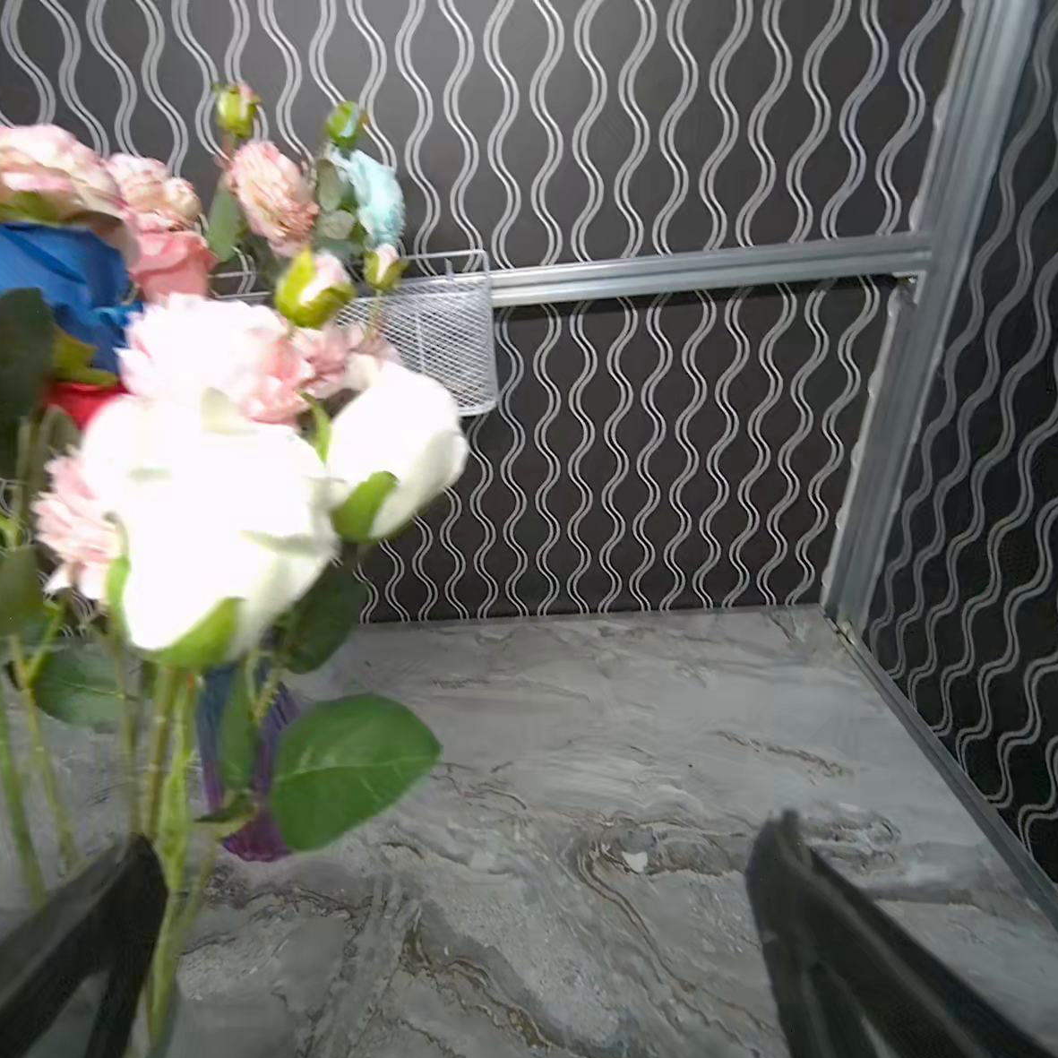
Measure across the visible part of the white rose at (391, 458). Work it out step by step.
Real span ≈ 4.0 cm
Opposite edges: (343, 409), (432, 499)
Span in pixels = √((432 - 343)² + (499 - 409)²) = 127 px
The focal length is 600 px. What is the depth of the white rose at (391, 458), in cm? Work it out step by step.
Depth = focal length × real span / span in pixels = 600 × 4.0 / 127 = 18.9 cm
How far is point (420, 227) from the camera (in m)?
0.62
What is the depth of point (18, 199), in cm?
24.4
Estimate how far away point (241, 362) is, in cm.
21.4
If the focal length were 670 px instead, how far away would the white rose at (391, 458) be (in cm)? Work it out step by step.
Depth = focal length × real span / span in pixels = 670 × 4.0 / 127 = 21.1 cm
